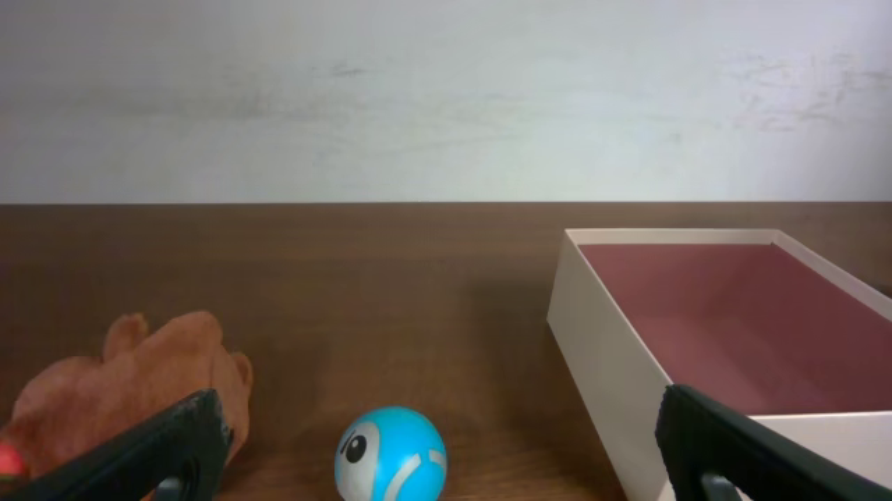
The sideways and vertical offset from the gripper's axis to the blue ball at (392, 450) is 2.6 centimetres to the left and 11.2 centimetres down.
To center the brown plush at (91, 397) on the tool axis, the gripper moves 17.6 centimetres to the left and 9.1 centimetres down.
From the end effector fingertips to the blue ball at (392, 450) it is 14.2 centimetres.
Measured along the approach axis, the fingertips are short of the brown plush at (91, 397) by 9.6 centimetres.
